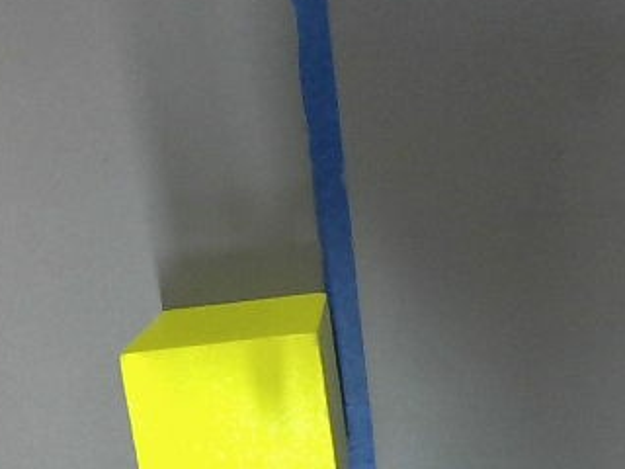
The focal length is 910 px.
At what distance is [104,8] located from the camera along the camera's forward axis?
26.4 centimetres

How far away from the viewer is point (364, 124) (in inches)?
10.36

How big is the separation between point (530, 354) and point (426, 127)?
0.075 meters

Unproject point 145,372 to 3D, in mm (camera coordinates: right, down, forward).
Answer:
(-41, 34, 225)

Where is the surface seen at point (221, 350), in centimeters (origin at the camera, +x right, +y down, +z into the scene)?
(-2.2, 2.9, 22.4)

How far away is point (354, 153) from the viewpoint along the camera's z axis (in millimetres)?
265

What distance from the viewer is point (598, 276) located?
265 mm

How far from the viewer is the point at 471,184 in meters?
0.264

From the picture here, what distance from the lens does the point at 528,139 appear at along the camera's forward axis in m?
0.261

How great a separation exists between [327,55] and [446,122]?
39 millimetres

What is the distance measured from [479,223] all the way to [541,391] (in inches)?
2.19

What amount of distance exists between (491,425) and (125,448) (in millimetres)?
113

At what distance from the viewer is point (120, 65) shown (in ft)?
0.871

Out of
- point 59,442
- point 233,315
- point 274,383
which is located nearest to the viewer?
point 274,383

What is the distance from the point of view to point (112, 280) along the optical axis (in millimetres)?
274

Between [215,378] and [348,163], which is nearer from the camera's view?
[215,378]

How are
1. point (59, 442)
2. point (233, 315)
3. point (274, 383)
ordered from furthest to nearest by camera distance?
point (59, 442)
point (233, 315)
point (274, 383)

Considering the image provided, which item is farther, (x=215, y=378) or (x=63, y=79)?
(x=63, y=79)

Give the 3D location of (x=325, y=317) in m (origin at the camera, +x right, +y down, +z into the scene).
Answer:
(0.004, 0.023, 0.252)

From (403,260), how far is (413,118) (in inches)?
1.64

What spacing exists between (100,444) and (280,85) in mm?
122

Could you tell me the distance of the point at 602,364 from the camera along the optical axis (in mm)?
268

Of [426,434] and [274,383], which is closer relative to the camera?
[274,383]
